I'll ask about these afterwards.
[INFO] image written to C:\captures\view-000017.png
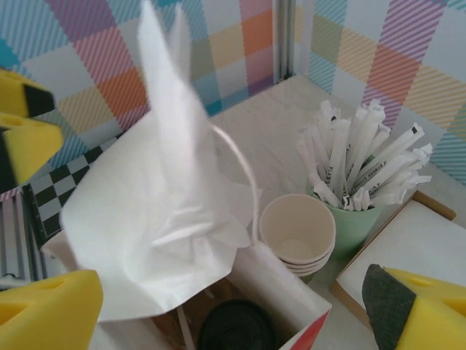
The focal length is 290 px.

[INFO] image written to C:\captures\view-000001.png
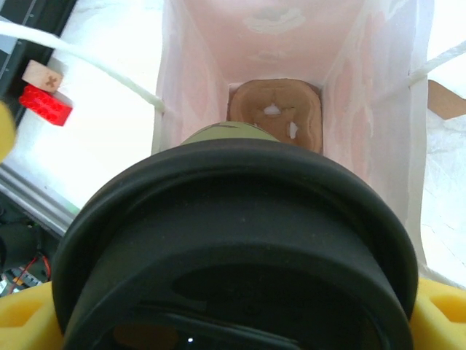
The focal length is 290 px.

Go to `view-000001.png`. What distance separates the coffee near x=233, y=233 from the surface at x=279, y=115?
distance from the coffee near x=233, y=233 to the surface at x=279, y=115 is roughly 33.6 cm
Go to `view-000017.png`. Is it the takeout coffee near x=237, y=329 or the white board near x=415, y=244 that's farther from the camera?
Between the takeout coffee near x=237, y=329 and the white board near x=415, y=244, the one lying at greater depth is the white board.
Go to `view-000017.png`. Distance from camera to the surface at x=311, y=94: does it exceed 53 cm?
yep
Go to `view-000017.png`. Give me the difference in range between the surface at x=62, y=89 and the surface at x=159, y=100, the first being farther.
The surface at x=62, y=89 sits deeper in the scene than the surface at x=159, y=100, by 37.0 cm.
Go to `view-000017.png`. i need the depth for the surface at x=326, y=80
The surface at x=326, y=80 sits 69.0 cm from the camera.
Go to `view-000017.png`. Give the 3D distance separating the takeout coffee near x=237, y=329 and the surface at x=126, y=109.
Straight-line distance, the takeout coffee near x=237, y=329 to the surface at x=126, y=109: 51.7 cm.
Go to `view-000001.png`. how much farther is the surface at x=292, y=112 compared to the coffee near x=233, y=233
The surface at x=292, y=112 sits deeper in the scene than the coffee near x=233, y=233, by 30.8 cm.
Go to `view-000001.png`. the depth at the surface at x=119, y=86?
The surface at x=119, y=86 lies at roughly 40.5 cm from the camera.
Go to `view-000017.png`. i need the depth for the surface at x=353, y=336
Relative to the camera, the surface at x=353, y=336 sits at a depth of 39.2 cm.
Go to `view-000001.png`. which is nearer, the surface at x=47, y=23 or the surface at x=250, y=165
Measured from the camera, the closer of the surface at x=47, y=23 and the surface at x=250, y=165 is the surface at x=250, y=165.
